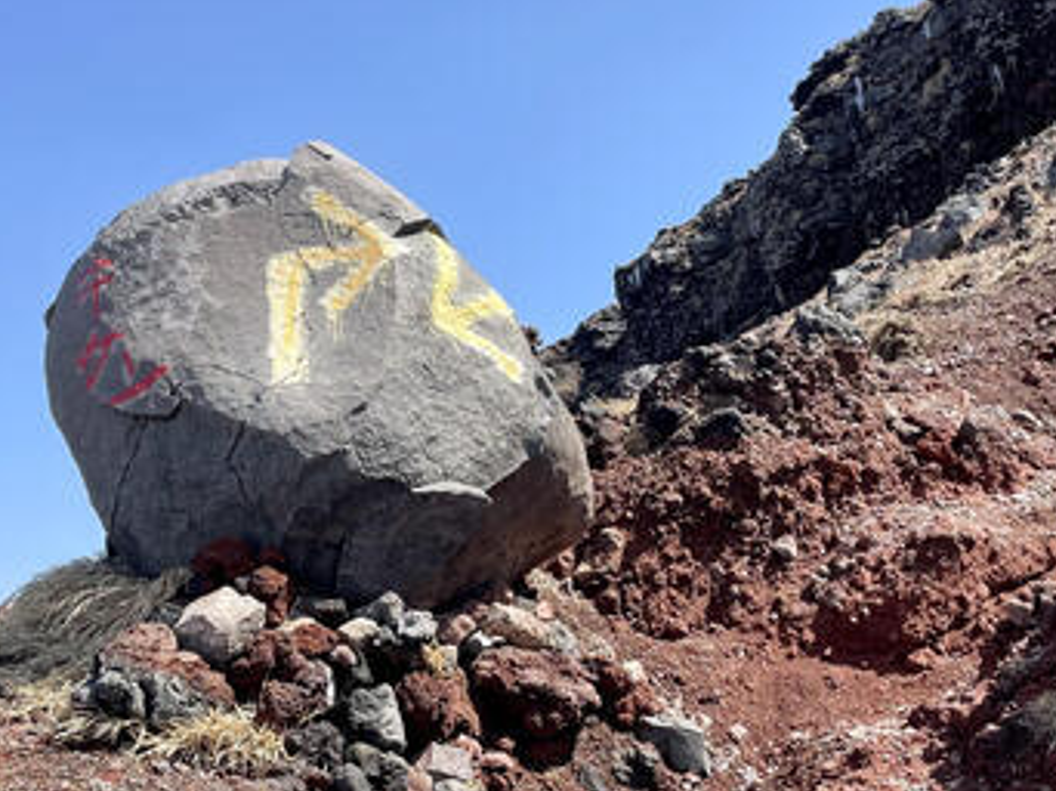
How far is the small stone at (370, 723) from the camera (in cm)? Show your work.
Endpoints: (383, 683), (383, 751)
Actual size ≈ 28.8 cm
Apparent size = 751 − 683 = 68 px
Focal length ≈ 1400 px
Depth = focal length × actual size ÷ apparent size = 1400 × 28.8 ÷ 68 = 592.9 cm
